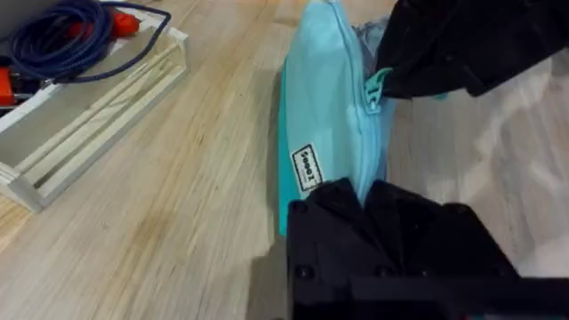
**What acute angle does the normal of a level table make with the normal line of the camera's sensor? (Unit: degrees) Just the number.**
36

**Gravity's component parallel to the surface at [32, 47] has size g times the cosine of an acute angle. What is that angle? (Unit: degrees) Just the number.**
76

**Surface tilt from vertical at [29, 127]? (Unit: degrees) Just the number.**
4

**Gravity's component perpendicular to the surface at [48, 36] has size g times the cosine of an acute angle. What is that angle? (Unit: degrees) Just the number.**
23

